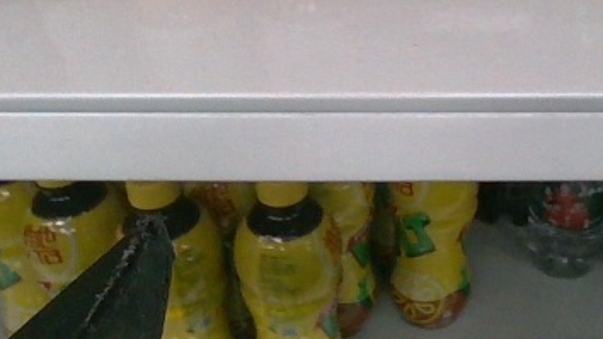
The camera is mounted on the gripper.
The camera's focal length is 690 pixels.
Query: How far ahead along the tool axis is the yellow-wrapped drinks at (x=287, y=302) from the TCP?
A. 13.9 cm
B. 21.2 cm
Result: B
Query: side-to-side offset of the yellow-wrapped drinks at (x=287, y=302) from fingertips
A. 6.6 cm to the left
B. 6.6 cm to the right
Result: A
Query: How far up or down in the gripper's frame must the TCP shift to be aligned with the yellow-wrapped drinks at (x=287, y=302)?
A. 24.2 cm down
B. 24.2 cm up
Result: A
